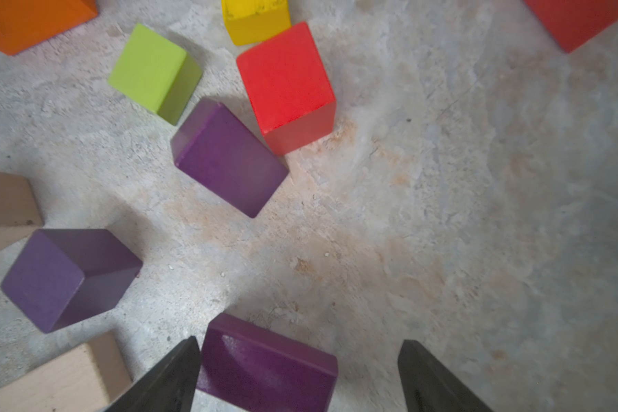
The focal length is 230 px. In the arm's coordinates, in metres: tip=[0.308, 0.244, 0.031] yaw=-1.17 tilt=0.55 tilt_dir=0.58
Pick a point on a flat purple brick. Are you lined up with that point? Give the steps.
Flat purple brick: pixel (264, 364)
Going straight down, the gripper lands at: (301, 345)
Gap right in the picture ≈ -0.014 m
Gap up in the picture ≈ -0.006 m
Picture right, in the arm's axes = (cos(yaw), sin(yaw)) = (cos(-1.17), sin(-1.17)) = (0.390, -0.921)
Picture up, in the arm's axes = (-sin(yaw), cos(yaw)) = (0.921, 0.390)
Move = gap right · picture right + gap up · picture up = -0.014 · (0.390, -0.921) + (-0.006) · (0.921, 0.390) = (-0.011, 0.011) m
New position = tip + move = (0.308, 0.244) + (-0.011, 0.011) = (0.297, 0.255) m
Distance to move = √((-0.011)² + 0.011²) = 0.016 m
Lined up (within 0.02 m)? 0.016 < 0.02, so yes
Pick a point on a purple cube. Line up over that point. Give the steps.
Purple cube: pixel (68, 278)
Going straight down, the gripper lands at: (301, 345)
Gap right in the picture ≈ -0.092 m
Gap up in the picture ≈ 0.026 m
Picture right, in the arm's axes = (cos(yaw), sin(yaw)) = (cos(-1.17), sin(-1.17)) = (0.390, -0.921)
Picture up, in the arm's axes = (-sin(yaw), cos(yaw)) = (0.921, 0.390)
Move = gap right · picture right + gap up · picture up = -0.092 · (0.390, -0.921) + 0.026 · (0.921, 0.390) = (-0.012, 0.095) m
New position = tip + move = (0.308, 0.244) + (-0.012, 0.095) = (0.296, 0.339) m
Distance to move = √((-0.012)² + 0.095²) = 0.096 m
Lined up to begin with (within 0.02 m)? 0.096 ≥ 0.02, so no
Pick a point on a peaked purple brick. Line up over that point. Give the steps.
Peaked purple brick: pixel (228, 157)
Going straight down, the gripper lands at: (301, 345)
Gap right in the picture ≈ -0.030 m
Gap up in the picture ≈ 0.072 m
Picture right, in the arm's axes = (cos(yaw), sin(yaw)) = (cos(-1.17), sin(-1.17)) = (0.390, -0.921)
Picture up, in the arm's axes = (-sin(yaw), cos(yaw)) = (0.921, 0.390)
Move = gap right · picture right + gap up · picture up = -0.030 · (0.390, -0.921) + 0.072 · (0.921, 0.390) = (0.055, 0.056) m
New position = tip + move = (0.308, 0.244) + (0.055, 0.056) = (0.363, 0.300) m
Distance to move = √(0.055² + 0.056²) = 0.078 m
Lined up to begin with (within 0.02 m)? 0.078 ≥ 0.02, so no
